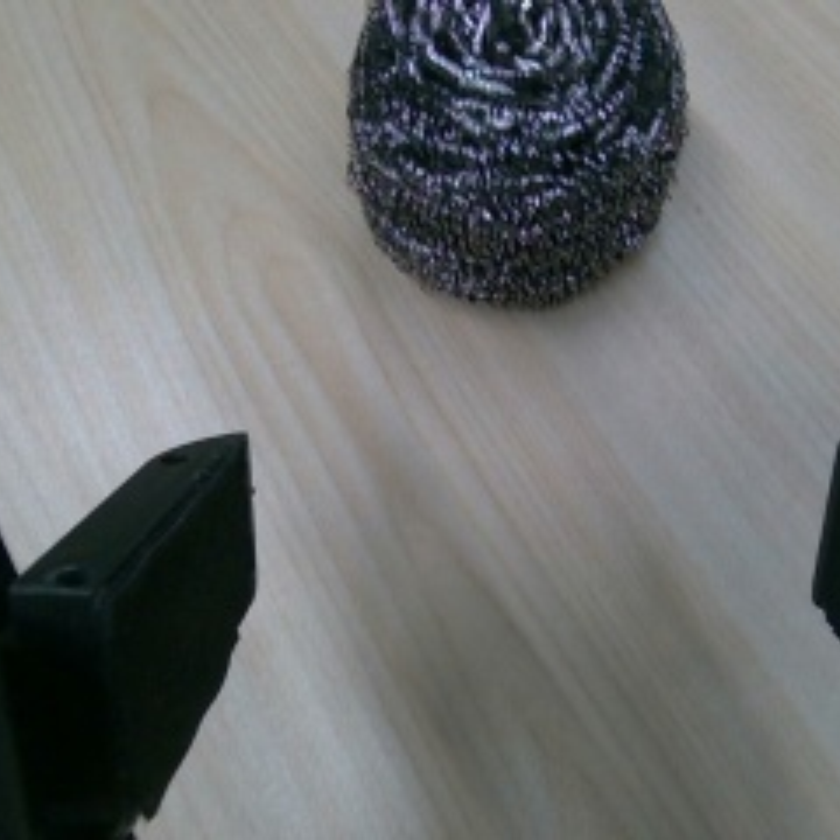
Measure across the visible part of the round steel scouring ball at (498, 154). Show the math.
Actual size ≈ 5.4 cm
Edges: (351, 154), (677, 154)
Size in the image = 677 - 351 = 326 px
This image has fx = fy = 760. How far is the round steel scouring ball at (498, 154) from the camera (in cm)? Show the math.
Depth = focal length × actual size / size in the image = 760 × 5.4 / 326 = 12.6 cm
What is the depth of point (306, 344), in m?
0.151
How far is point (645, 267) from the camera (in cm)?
15.1
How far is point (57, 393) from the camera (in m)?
0.151
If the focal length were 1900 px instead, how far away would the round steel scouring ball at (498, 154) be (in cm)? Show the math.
Depth = focal length × actual size / size in the image = 1900 × 5.4 / 326 = 31.5 cm
